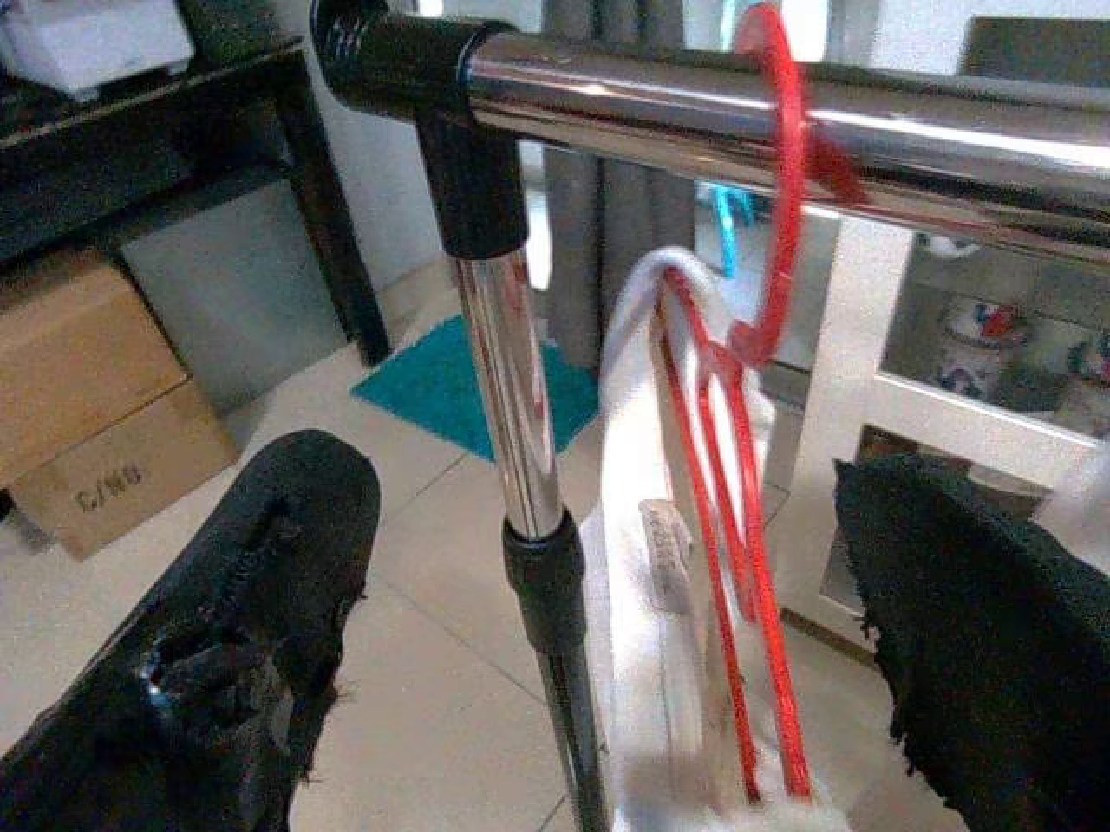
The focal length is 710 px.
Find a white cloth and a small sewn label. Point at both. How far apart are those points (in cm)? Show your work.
White cloth: at (665, 637), depth ~ 23.0 cm
Small sewn label: at (665, 529), depth ~ 24.6 cm
Gap across the image ~ 3.3 cm
Depth gap = 24.6 - 23.0 = 1.6 cm
Straight-line distance = sqrt(gap across the image**2 + depth gap**2) = sqrt(3.3**2 + 1.6**2) = 3.7 cm
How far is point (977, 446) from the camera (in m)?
0.69
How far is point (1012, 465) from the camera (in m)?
0.68
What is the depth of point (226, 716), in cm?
6.2
